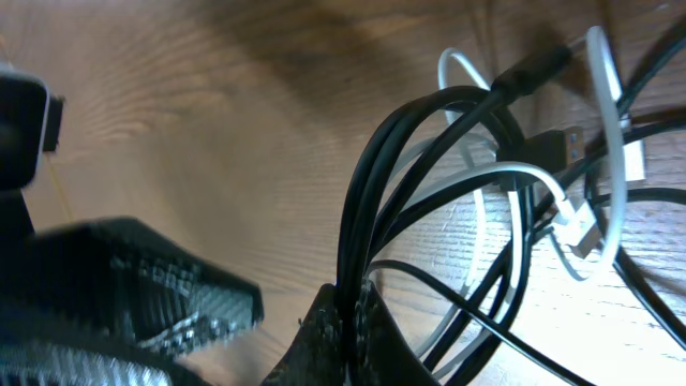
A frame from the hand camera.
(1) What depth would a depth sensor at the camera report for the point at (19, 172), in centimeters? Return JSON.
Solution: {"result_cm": 12.3}
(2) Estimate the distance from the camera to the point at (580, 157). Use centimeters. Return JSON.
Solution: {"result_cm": 15.0}
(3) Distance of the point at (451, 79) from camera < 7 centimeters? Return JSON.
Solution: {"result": false}
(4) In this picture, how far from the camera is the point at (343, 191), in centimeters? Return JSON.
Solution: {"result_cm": 24.2}
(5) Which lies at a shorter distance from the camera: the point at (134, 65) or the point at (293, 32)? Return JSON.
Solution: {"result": "point at (293, 32)"}
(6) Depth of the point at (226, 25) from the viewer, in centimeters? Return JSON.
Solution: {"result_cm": 26.6}
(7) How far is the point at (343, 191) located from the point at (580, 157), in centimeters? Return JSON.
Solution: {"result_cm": 13.8}
